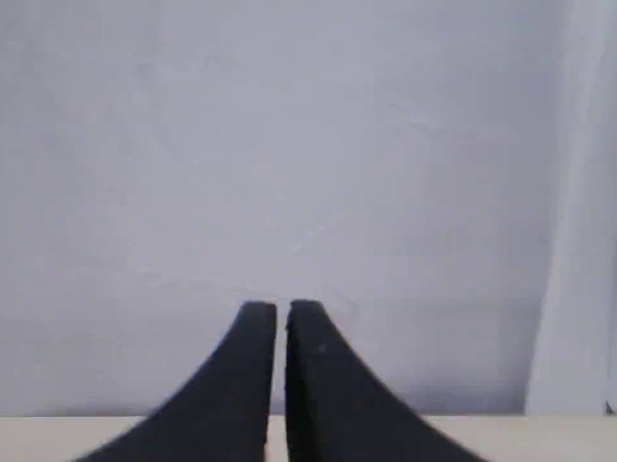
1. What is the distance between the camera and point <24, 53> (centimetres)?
61.9 cm
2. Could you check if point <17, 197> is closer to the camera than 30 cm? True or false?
false
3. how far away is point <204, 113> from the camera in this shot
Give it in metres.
0.646 m
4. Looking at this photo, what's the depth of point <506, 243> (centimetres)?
70.5 cm
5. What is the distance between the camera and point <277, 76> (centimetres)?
63.7 cm
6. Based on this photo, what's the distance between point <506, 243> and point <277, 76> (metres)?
0.336 m
